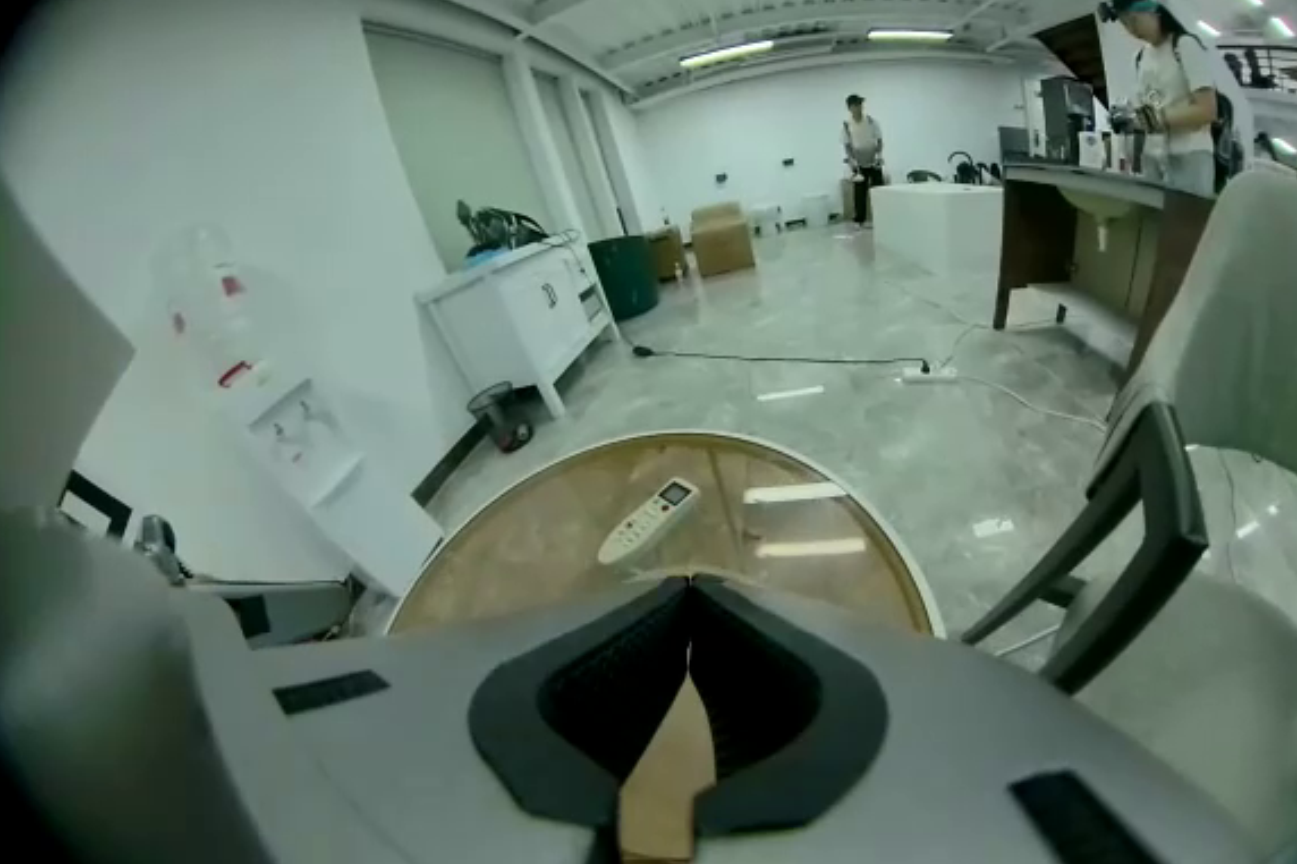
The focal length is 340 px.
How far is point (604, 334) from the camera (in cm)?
243.6
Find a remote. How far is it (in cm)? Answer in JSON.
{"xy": [649, 520], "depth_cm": 35.0}
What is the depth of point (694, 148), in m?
4.595
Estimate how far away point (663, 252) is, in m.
3.387
